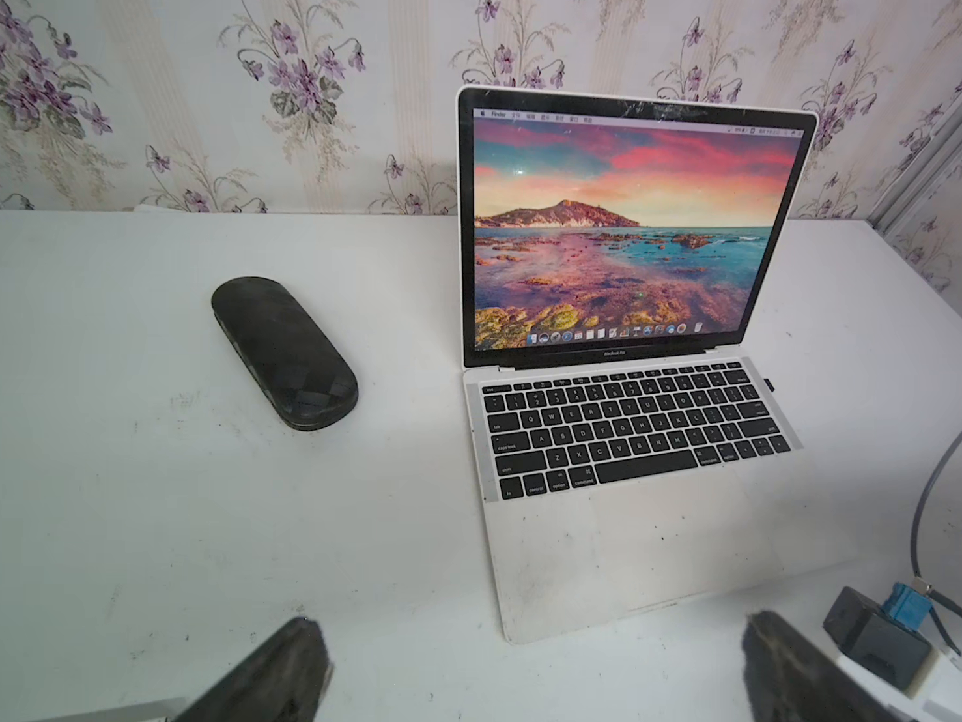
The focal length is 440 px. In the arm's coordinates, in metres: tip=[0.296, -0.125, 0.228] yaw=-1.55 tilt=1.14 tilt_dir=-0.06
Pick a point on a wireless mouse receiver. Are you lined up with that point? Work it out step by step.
Wireless mouse receiver: at (769, 385)
Spot straight below the gripper: (475, 711)
Error right in the image ≈ 0.279 m
Error up in the image ≈ 0.260 m
Image right, in the arm's axes = (cos(yaw), sin(yaw)) = (cos(-1.55), sin(-1.55)) = (0.021, -1.000)
Image up, in the arm's axes = (-sin(yaw), cos(yaw)) = (1.000, 0.021)
Move = error right × image right + error up × image up = 0.279 × (0.021, -1.000) + 0.260 × (1.000, 0.021) = (0.266, -0.274) m
Goal = tip + move = (0.296, -0.125) + (0.266, -0.274) = (0.562, -0.399) m
Distance to move = √(0.266² + (-0.274)²) = 0.382 m
Lined up (within 0.02 m)? 0.382 ≥ 0.02, so no
